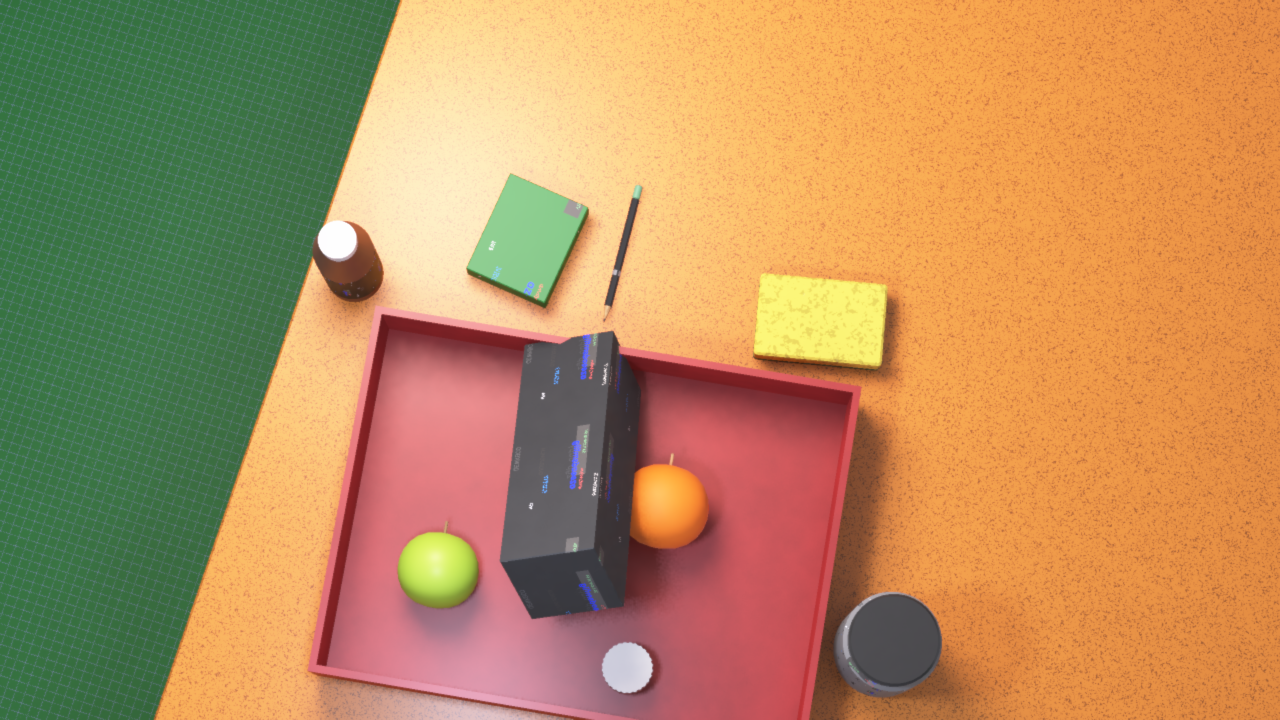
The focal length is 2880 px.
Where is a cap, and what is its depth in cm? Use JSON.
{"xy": [627, 668], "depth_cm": 233.4}
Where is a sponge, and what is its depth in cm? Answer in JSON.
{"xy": [820, 322], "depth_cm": 238.4}
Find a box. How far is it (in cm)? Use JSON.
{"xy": [527, 240], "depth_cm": 239.5}
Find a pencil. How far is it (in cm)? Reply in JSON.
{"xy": [622, 250], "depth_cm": 241.6}
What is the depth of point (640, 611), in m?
2.371
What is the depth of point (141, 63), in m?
3.256
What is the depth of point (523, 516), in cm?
222.0
